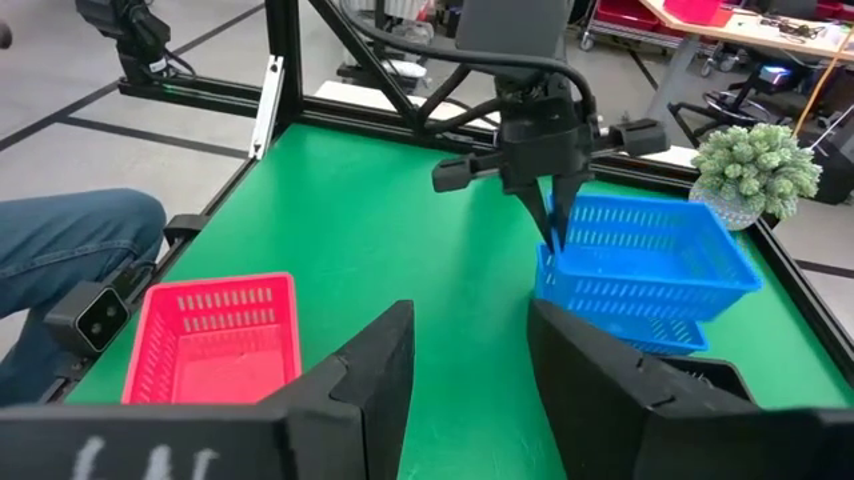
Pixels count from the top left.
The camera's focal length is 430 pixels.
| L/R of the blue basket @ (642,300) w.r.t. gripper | Right |
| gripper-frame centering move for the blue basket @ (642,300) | Right: 16.9cm, down: 11.6cm |
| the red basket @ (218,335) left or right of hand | Left |
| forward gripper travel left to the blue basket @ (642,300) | 22.8cm |
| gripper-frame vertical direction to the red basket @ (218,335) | Down |
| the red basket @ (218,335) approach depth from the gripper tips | 23.3cm |
